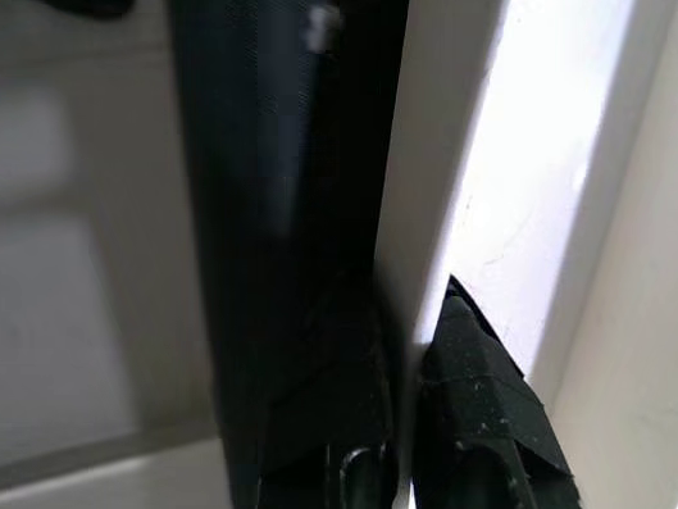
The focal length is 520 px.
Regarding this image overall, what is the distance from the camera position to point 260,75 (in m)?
0.077

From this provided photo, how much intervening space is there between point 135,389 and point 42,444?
7.44 inches

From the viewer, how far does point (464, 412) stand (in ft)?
0.205

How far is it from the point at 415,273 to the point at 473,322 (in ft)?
0.043

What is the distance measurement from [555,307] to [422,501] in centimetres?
8.3

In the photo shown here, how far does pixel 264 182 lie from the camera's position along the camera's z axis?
0.272ft

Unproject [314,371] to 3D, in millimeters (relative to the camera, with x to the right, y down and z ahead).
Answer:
(-3, 16, 73)

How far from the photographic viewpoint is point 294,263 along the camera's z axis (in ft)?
0.289

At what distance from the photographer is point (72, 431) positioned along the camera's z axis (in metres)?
0.895

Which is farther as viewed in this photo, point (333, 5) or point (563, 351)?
point (563, 351)

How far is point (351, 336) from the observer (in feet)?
0.254

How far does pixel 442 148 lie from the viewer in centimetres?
6.4

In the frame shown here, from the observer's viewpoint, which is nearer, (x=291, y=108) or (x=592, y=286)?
(x=291, y=108)

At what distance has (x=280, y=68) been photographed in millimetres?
77

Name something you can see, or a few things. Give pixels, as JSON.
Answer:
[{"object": "table", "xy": [544, 189]}]

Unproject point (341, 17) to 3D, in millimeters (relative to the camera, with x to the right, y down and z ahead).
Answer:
(0, -36, 76)
